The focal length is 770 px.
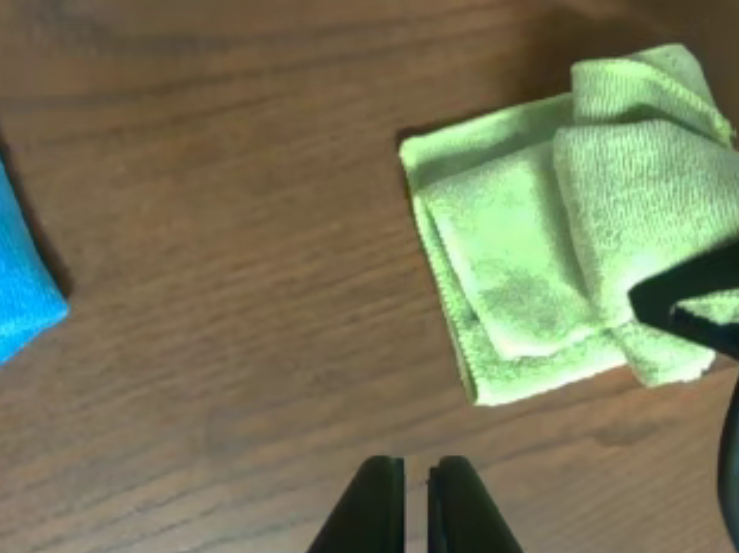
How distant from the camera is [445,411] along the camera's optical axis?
1.047 ft

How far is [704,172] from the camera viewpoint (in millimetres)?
252

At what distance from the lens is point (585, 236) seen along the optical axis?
0.906ft

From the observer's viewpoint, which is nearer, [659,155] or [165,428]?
[659,155]

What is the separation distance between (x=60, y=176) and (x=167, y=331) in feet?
0.234

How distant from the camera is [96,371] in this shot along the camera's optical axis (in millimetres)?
296

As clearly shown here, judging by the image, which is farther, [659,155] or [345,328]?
[345,328]

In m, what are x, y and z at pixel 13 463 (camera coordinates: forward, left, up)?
(0.289, 0.128, -0.067)

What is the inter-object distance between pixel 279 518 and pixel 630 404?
0.155m

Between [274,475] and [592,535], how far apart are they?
0.136m

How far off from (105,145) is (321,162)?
8.4 centimetres

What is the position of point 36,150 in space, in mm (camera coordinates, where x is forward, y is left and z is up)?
(296, 126, 48)

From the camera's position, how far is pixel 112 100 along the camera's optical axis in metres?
0.302

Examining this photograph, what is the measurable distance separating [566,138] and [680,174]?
43 mm

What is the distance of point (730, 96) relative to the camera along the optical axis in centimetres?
35.4

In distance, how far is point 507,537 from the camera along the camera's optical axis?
0.073 meters

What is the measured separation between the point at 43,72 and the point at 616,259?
22.6 cm

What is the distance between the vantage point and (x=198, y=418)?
0.302m

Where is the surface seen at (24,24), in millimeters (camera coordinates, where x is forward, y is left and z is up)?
(297, 133, 97)

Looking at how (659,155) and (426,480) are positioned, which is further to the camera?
(426,480)

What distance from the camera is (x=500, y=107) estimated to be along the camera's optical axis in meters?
0.332
